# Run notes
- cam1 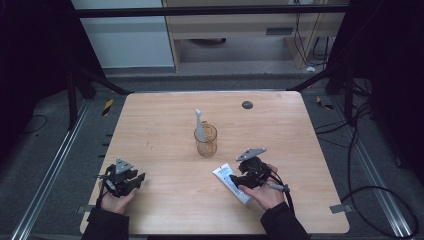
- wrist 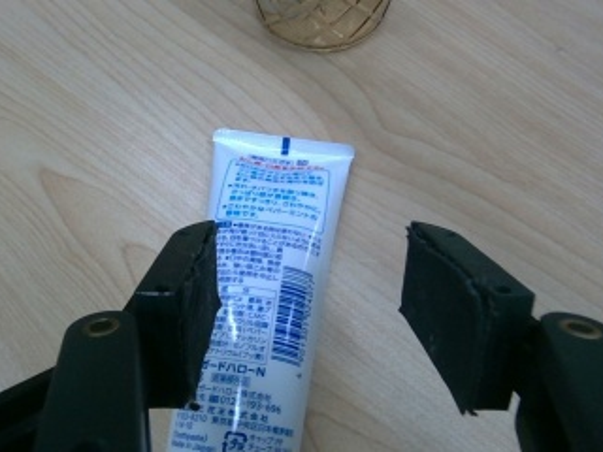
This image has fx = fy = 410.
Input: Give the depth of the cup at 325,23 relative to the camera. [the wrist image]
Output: 19.1 centimeters.
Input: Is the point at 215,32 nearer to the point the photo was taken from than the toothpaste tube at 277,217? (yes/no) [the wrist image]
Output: No.
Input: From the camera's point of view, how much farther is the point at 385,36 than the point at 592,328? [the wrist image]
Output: 14.4 centimeters.
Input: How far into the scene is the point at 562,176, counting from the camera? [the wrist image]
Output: 18.7 centimeters.
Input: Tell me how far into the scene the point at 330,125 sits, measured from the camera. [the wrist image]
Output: 19.2 centimeters.
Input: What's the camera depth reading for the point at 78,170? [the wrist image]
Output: 17.9 centimeters.
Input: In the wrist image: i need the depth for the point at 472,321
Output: 7.5 centimeters.
